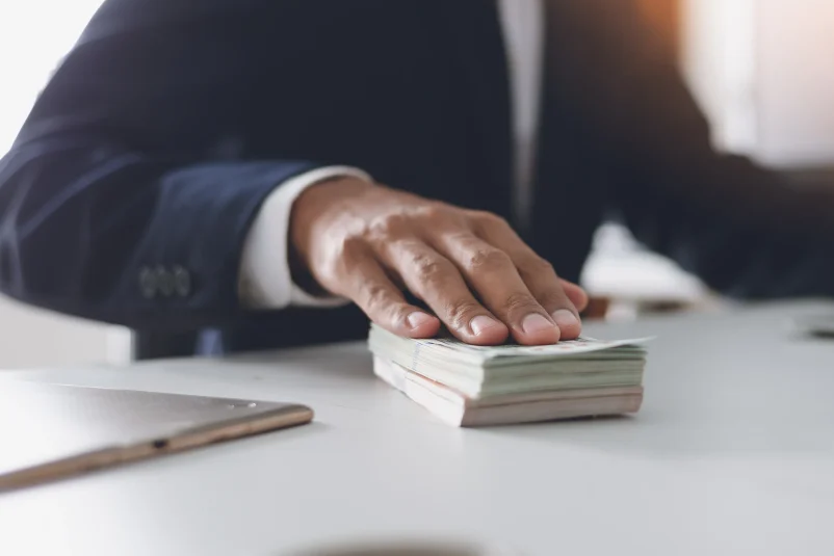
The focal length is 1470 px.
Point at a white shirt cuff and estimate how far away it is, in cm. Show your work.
Position in the image: (275, 248)
Endpoints: (259, 309), (307, 171)
Apparent size = sqrt((307 - 259)**2 + (309 - 171)**2) = 146 px
True size ~ 9.8 cm
Depth = focal length * true size / apparent size = 1470 * 9.8 / 146 = 98.7 cm
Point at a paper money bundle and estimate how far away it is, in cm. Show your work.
Position in the image: (513, 377)
Endpoints: (373, 371), (642, 384)
Apparent size = sqrt((642 - 373)**2 + (384 - 371)**2) = 269 px
True size ~ 14.4 cm
Depth = focal length * true size / apparent size = 1470 * 14.4 / 269 = 78.7 cm
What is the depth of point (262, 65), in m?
1.246
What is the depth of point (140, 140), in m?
1.160
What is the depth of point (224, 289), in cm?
99.1
